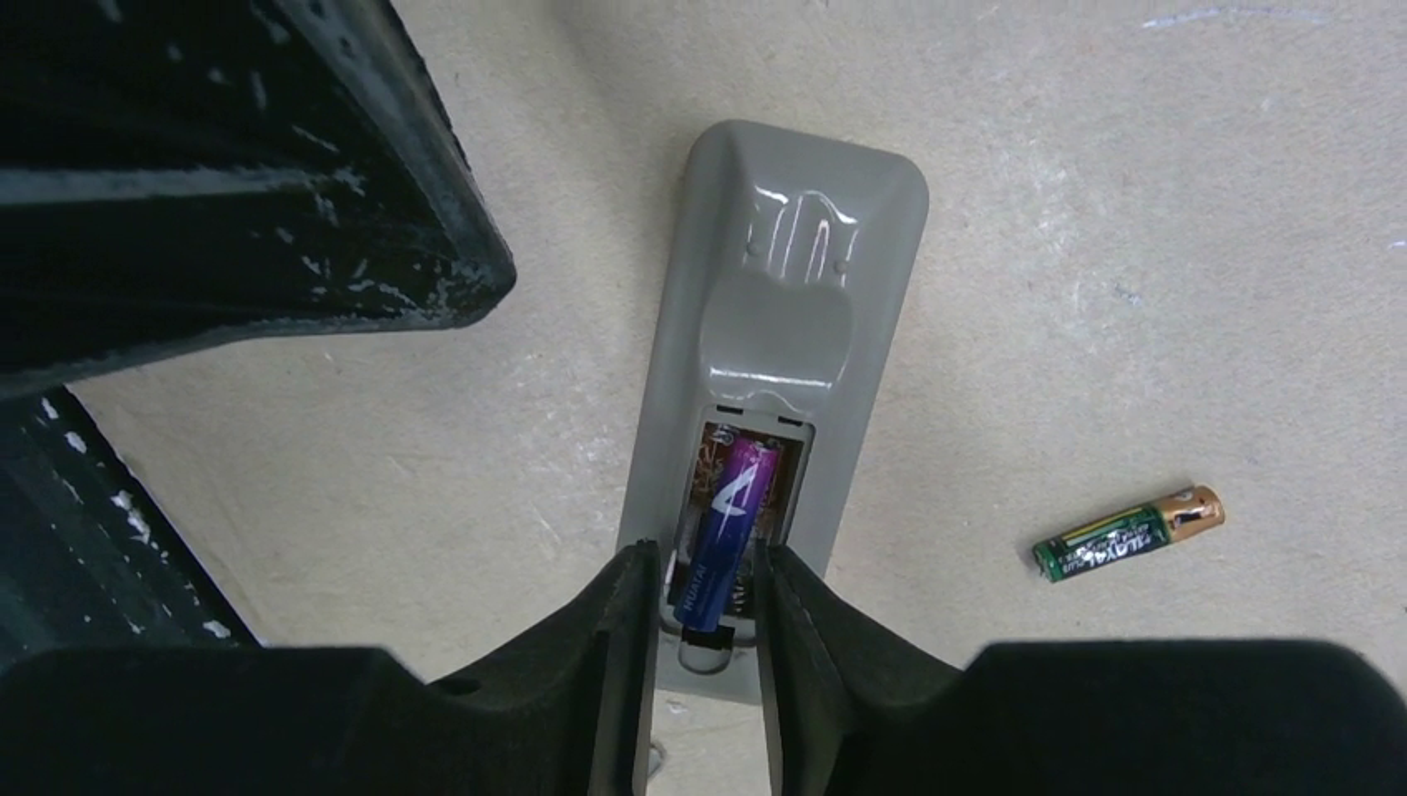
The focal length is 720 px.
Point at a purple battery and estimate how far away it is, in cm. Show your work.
Pixel: (725, 529)
Edge pixels: (690, 629), (758, 442)
Apparent span = sqrt((758 - 690)**2 + (629 - 442)**2) = 199 px
Real span ~ 4.4 cm
Depth = focal length * real span / apparent span = 720 * 4.4 / 199 = 15.9 cm
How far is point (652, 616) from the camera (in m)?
0.132
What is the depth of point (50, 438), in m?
0.173
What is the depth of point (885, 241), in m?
0.142
